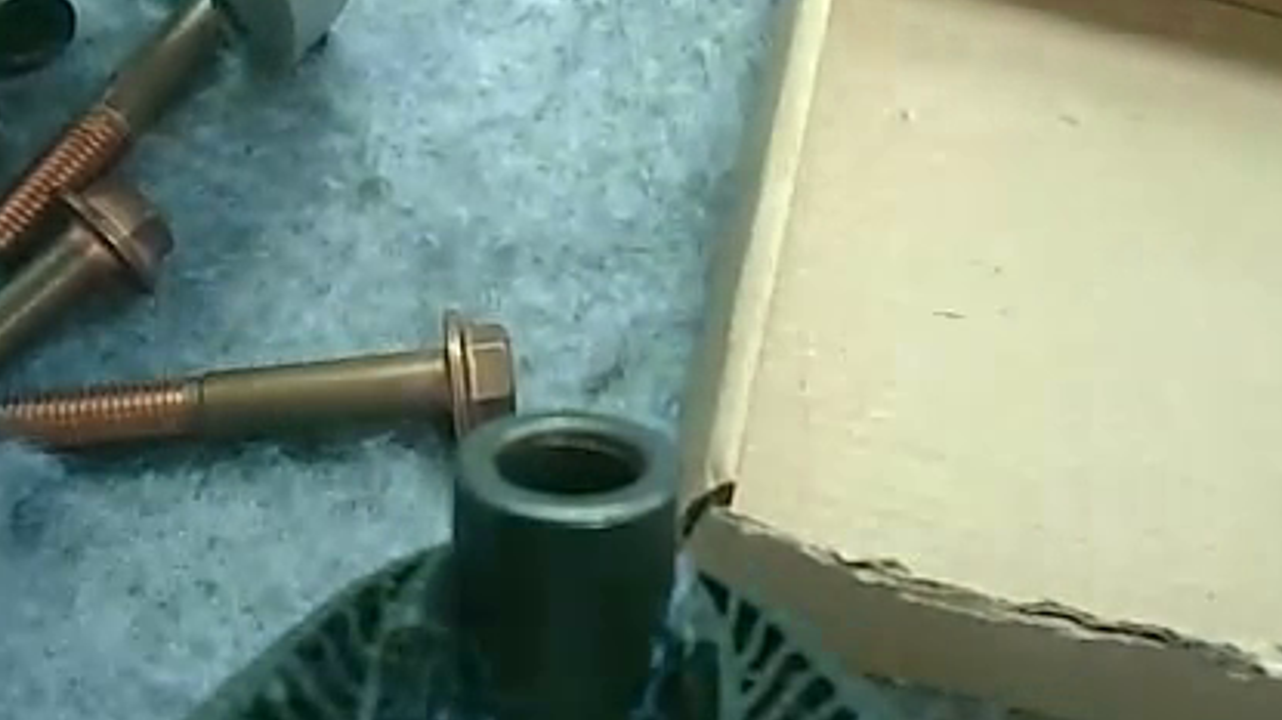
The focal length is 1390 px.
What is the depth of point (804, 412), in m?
0.223
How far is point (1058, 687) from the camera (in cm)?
18.9
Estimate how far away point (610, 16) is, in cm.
25.6
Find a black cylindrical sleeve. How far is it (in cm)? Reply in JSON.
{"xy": [560, 622], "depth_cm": 10.9}
